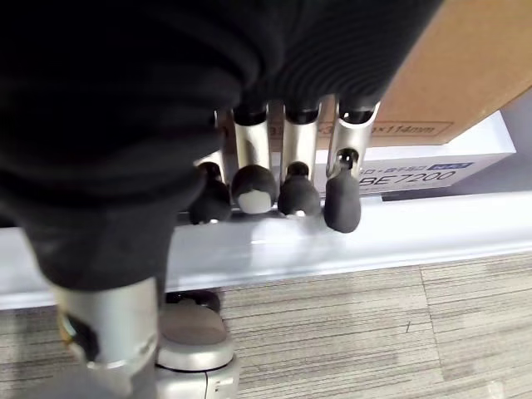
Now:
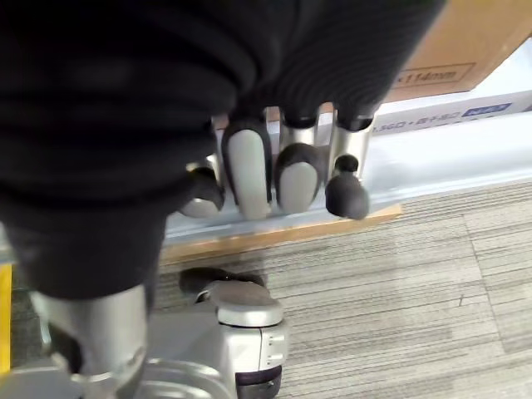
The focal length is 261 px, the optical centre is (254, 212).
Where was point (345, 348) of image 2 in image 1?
[296, 372]
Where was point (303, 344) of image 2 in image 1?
[255, 367]
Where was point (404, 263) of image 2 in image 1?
[359, 287]
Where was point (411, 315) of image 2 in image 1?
[362, 340]
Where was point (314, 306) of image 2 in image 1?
[270, 327]
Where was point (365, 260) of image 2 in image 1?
[323, 283]
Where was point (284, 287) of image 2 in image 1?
[241, 306]
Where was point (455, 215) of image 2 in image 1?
hidden
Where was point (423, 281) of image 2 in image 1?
[375, 306]
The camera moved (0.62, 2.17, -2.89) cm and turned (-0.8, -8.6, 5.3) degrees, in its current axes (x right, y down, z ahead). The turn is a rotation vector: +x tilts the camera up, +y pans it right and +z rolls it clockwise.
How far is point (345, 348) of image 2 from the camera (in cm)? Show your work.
Same point in image 1: (296, 372)
Lens distortion: small
With the camera's turn undone = (296, 372) rotated by (0.8, 8.6, -5.3) degrees = (352, 367)
Parallax in y = 367 - 348 = 19 px
Pixels from centre = 367 - 212 = 155 px
Depth = (focal length * move down - pixels from centre * move ahead) / parallax = (261 * 2.17 - 155 * (-2.89)) / 19 = (566.37 - (-447.95)) / 19 = 1014.32 / 19 = 53.4 cm
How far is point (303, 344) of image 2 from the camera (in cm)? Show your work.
Same point in image 1: (255, 367)
Lens distortion: small
With the camera's turn undone = (255, 367) rotated by (0.8, 8.6, -5.3) degrees = (309, 362)
Parallax in y = 362 - 344 = 18 px
Pixels from centre = 362 - 212 = 150 px
Depth = (focal length * move down - pixels from centre * move ahead) / parallax = (261 * 2.17 - 150 * (-2.89)) / 18 = (566.37 - (-433.5)) / 18 = 999.87 / 18 = 55.5 cm
